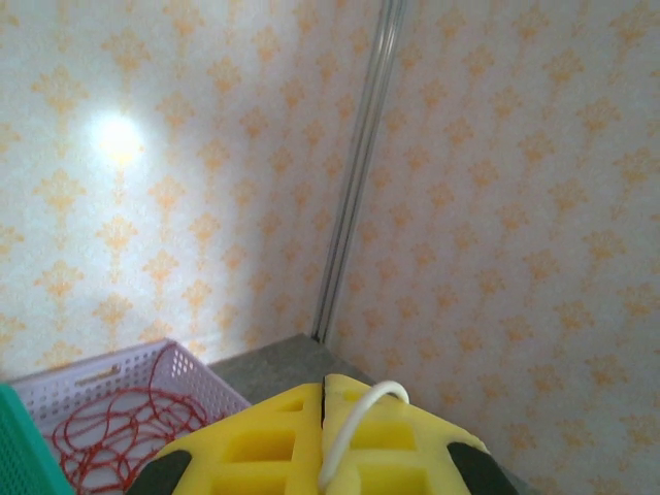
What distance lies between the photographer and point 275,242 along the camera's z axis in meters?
0.821

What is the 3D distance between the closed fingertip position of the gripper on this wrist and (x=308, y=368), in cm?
78.9

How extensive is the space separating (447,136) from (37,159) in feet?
2.134

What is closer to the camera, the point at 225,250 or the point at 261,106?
the point at 261,106

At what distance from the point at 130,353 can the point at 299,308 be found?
1.288 ft

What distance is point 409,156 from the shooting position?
0.821 metres

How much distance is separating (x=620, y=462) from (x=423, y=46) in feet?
2.575

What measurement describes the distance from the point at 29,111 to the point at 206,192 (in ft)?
0.849

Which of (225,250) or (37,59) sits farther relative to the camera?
(225,250)

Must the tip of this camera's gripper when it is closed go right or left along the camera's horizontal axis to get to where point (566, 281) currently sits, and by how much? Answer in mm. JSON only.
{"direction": "right", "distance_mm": 392}

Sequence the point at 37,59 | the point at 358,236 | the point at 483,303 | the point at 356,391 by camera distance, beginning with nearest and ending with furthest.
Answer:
the point at 356,391 < the point at 37,59 < the point at 483,303 < the point at 358,236

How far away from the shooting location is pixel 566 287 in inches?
25.83

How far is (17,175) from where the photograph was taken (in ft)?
1.553

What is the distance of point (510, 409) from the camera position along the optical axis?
732mm

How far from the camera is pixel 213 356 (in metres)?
0.806

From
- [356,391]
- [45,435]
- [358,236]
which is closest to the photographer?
[356,391]

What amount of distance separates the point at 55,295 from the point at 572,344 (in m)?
0.788

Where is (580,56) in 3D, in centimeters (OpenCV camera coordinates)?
(38.8, -29.3, 61.1)

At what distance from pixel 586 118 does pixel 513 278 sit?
28.0 centimetres

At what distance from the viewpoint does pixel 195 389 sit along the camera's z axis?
66.0 centimetres

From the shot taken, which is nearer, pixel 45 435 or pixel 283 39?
pixel 45 435

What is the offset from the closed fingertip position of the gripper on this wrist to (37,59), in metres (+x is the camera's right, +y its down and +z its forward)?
(-0.322, -0.246, 0.355)

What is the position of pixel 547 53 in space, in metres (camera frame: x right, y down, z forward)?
(0.354, -0.311, 0.640)

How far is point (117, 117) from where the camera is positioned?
528 millimetres

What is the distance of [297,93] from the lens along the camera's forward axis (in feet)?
2.381

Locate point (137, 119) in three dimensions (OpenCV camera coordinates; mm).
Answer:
(-254, -176, 547)

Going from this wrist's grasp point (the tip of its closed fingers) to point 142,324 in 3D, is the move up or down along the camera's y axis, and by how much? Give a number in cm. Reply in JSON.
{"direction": "down", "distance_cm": 9.1}
